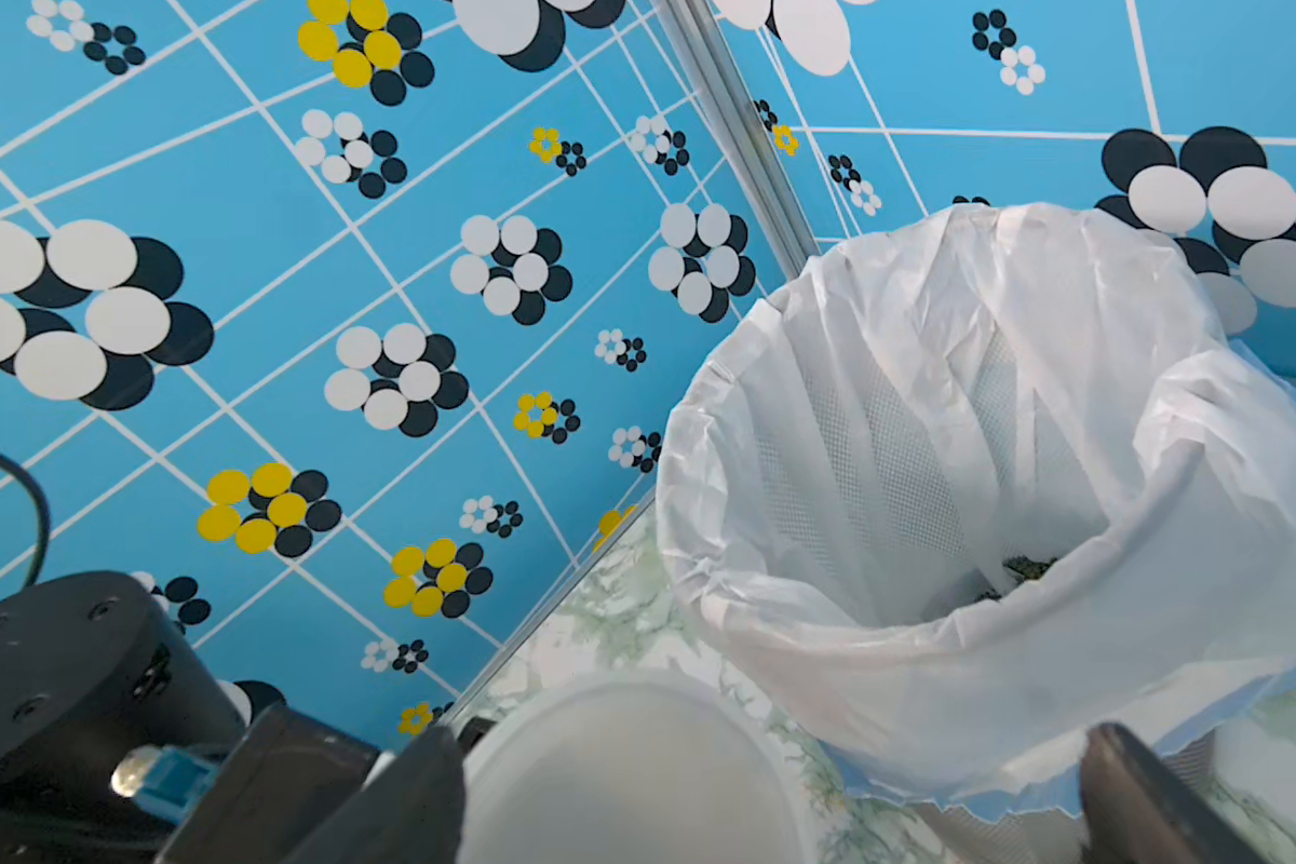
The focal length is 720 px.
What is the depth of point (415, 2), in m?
0.602
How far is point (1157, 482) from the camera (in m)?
0.224
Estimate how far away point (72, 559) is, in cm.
53.9
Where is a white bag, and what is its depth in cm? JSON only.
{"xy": [798, 350], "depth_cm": 39.9}
